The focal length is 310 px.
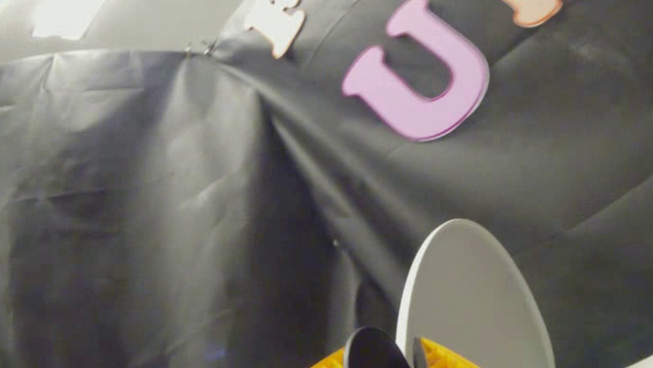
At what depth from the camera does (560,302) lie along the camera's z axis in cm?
41.3

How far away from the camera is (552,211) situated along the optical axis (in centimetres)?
43.6

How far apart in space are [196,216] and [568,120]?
0.701 m

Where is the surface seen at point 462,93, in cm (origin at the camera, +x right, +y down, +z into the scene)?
(25.3, -20.7, 52.4)

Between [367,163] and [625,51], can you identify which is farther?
[367,163]

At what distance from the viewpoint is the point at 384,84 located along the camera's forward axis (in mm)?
621

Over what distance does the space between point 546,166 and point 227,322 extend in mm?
622

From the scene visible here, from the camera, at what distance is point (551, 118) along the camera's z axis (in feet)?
1.390

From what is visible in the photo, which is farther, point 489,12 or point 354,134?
point 354,134

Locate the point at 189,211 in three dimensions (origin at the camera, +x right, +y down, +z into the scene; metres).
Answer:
(-0.265, 0.053, 0.537)

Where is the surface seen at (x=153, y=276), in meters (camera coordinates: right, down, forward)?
(-0.313, 0.170, 0.442)

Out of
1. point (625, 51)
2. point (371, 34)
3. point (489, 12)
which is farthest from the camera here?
point (371, 34)

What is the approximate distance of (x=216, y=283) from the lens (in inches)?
18.01

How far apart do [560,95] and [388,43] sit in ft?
1.258

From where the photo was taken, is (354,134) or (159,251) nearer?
(159,251)

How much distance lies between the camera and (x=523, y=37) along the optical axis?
42.3 centimetres

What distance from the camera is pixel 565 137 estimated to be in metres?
0.410

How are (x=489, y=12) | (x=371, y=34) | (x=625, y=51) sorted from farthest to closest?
(x=371, y=34) > (x=489, y=12) > (x=625, y=51)

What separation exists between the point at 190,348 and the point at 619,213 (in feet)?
2.523

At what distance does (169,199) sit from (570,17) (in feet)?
2.852

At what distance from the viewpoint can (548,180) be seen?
43.9 cm

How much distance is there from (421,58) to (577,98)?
32.7 centimetres

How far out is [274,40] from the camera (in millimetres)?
796
